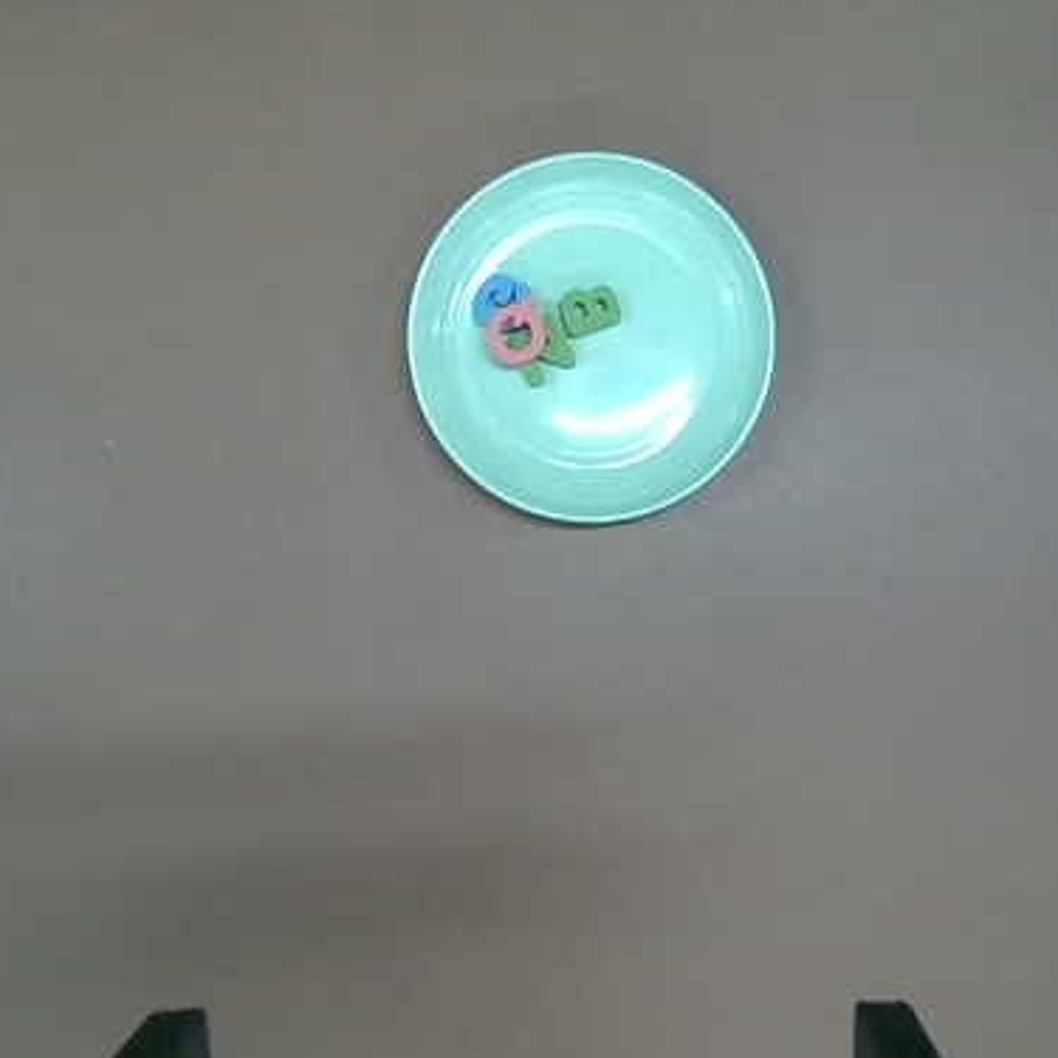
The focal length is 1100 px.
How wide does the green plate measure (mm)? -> 200mm.
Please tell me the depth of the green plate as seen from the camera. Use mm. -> 607mm.
